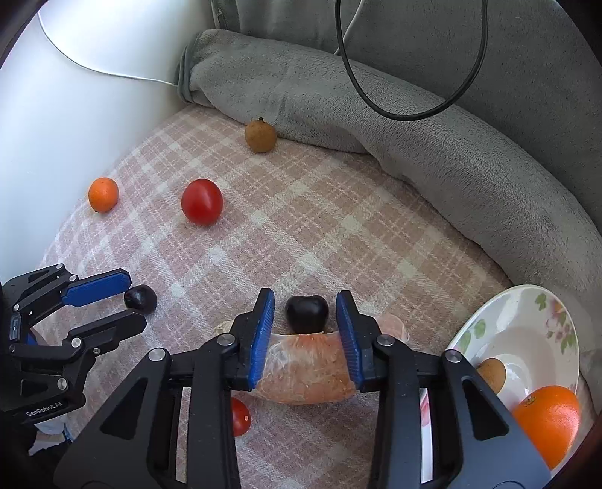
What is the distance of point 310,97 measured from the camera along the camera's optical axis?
16.0cm

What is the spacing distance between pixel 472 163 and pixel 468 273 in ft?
0.25

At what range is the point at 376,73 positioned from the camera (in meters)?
0.13

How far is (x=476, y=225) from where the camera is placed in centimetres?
12.4

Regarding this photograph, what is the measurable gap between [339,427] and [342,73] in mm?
235

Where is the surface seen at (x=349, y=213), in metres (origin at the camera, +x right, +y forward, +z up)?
(0.032, 0.158, 0.016)

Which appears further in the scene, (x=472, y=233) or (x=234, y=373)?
(x=472, y=233)

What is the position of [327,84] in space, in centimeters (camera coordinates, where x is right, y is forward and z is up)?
(1.9, 15.0, 11.8)

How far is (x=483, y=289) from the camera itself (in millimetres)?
126

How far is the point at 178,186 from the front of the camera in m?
0.18

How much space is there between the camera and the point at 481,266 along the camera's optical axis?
0.441 feet

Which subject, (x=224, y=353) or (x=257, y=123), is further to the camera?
(x=257, y=123)

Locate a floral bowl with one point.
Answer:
(527,312)

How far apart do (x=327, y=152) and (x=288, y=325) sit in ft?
0.46

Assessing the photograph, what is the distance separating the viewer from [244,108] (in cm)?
20.0

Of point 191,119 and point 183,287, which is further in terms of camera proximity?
point 191,119

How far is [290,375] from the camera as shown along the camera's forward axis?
9.2 cm

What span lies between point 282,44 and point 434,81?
14.7 centimetres
